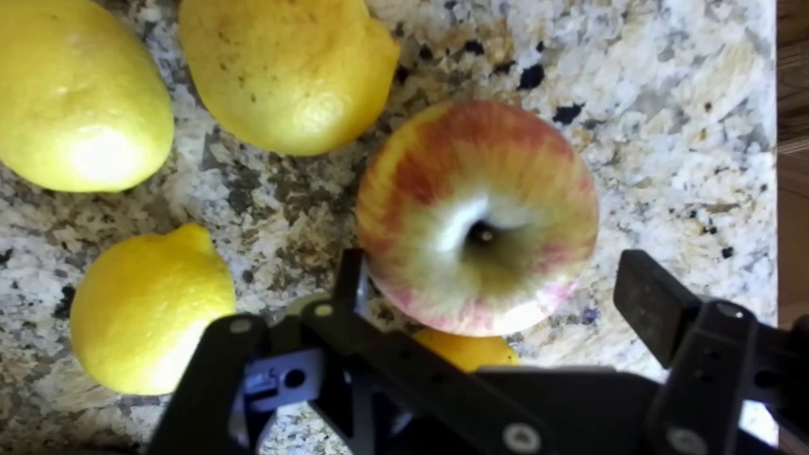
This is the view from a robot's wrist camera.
**Question:** The apple located at 478,201 — how wide is it in reality (centimetres)? Leave out the unit.
**Answer:** 7.4

**Question:** Please report the distance between the lens and the yellow lemon located at 293,59. Answer in centimetres. Leave out the unit.
**Answer:** 13.0

**Question:** distance camera the apple located at 478,201
Answer in centimetres. Leave out the unit.
**Answer:** 13.5

